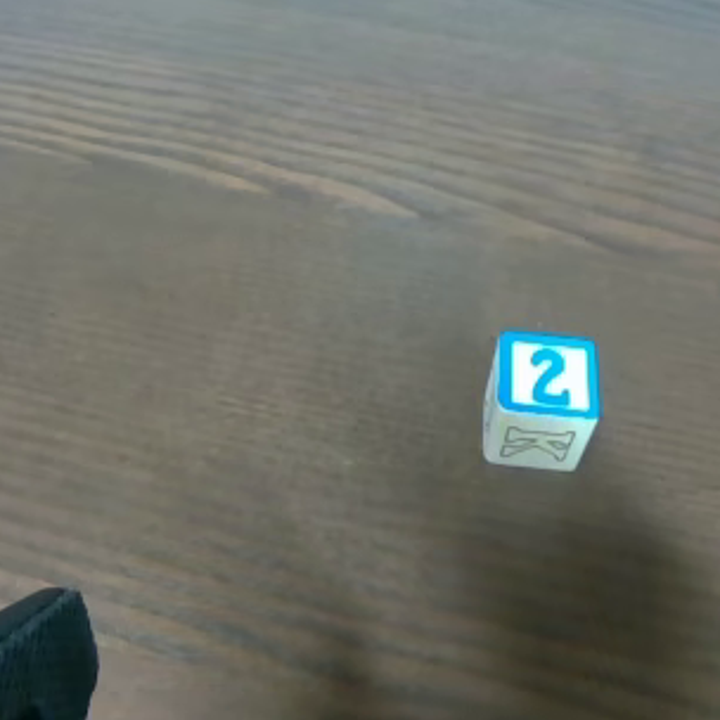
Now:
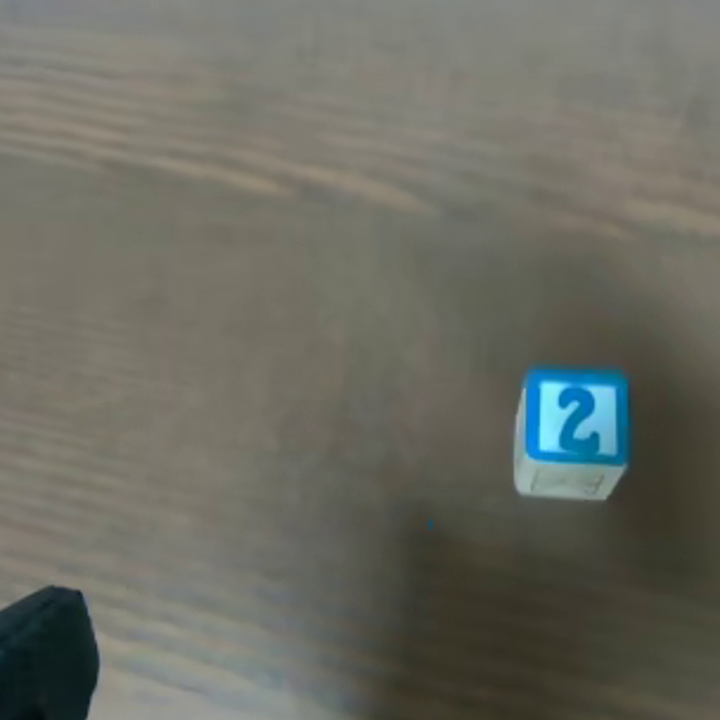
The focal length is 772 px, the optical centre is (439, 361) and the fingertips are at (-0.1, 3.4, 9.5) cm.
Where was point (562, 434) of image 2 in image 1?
[534, 389]
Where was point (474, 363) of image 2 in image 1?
[442, 347]
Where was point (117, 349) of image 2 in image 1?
[86, 316]
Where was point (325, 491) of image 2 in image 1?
[291, 454]
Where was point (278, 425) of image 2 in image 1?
[246, 392]
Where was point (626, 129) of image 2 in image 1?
[588, 157]
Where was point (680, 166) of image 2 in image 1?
[639, 191]
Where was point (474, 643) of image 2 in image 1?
[440, 601]
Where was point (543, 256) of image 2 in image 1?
[512, 258]
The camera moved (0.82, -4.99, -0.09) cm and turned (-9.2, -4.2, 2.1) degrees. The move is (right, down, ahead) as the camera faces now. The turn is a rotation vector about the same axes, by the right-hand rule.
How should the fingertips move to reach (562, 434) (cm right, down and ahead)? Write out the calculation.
In image 1: (534, 389)
Lens distortion: small
Corrected for the turn = (534, 389) rotated by (9.2, 4.2, -2.1) degrees = (592, 259)
Parallax in y = 259 - 434 = -175 px
Pixels from centre = 259 - 361 = -102 px
Depth = (focal length * move down - pixels from centre * move ahead) / parallax = (772 * (-4.99) - (-102) * (-0.09)) / (-175) = (-3852.28 - 9.18) / (-175) = -3861.46 / (-175) = 22.1 cm
Right of the camera = (x - centre x) * depth / focal length = (562 - 439) * 22.1 / 772 = 3.5 cm
Down from the camera = (y - centre y) * depth / focal length = (434 - 361) * 22.1 / 772 = 2.1 cm
From the fingertips = (right, down, depth) - fingertips = (3.5, 2.1, 22.1) - (-0.1, 3.4, 9.5) = (3.6, -1.3, 12.6) cm
Between the fingers? no
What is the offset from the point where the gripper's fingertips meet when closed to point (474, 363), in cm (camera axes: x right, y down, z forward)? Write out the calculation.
In image 1: (442, 347)
Lens distortion: small
Corrected for the turn = (442, 347) rotated by (9.2, 4.2, -2.1) degrees = (496, 220)
Parallax in y = 220 - 363 = -143 px
Pixels from centre = 220 - 361 = -141 px
Depth = (focal length * move down - pixels from centre * move ahead) / parallax = (772 * (-4.99) - (-141) * (-0.09)) / (-143) = (-3852.28 - 12.69) / (-143) = -3864.97 / (-143) = 27.0 cm
Right of the camera = (x - centre x) * depth / focal length = (474 - 439) * 27.0 / 772 = 1.2 cm
Down from the camera = (y - centre y) * depth / focal length = (363 - 361) * 27.0 / 772 = 0.1 cm
From the fingertips = (right, down, depth) - fingertips = (1.2, 0.1, 27.0) - (-0.1, 3.4, 9.5) = (1.3, -3.3, 17.5) cm
Between the fingers? no
